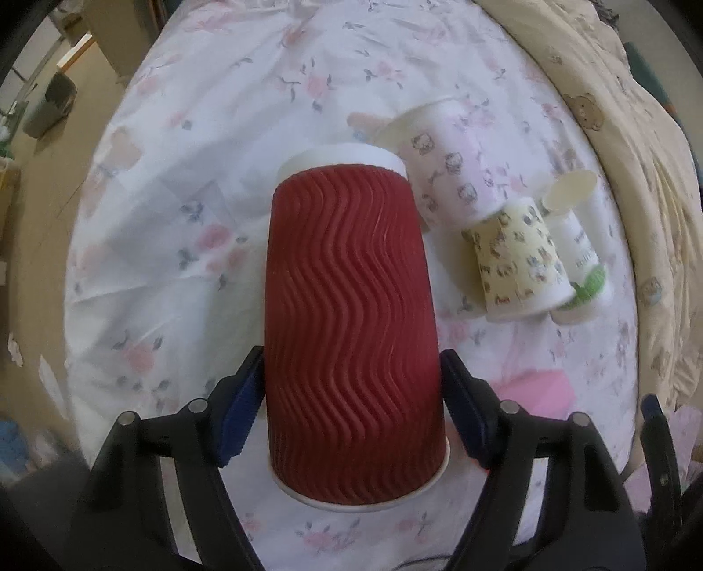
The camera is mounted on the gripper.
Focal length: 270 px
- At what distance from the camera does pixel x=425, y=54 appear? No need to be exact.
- It's 19cm away.
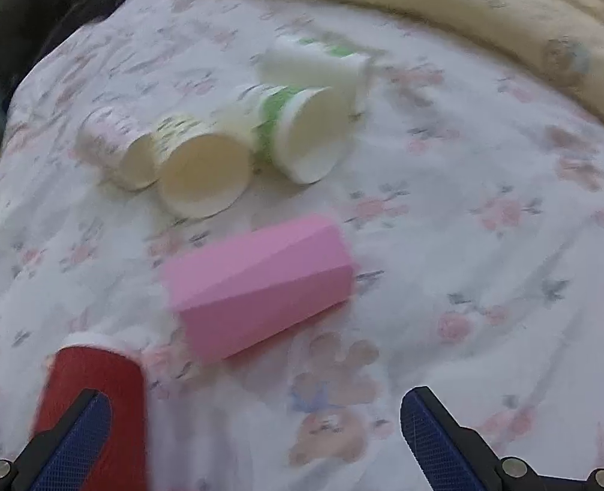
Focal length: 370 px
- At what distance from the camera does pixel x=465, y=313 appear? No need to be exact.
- It's 20cm away.
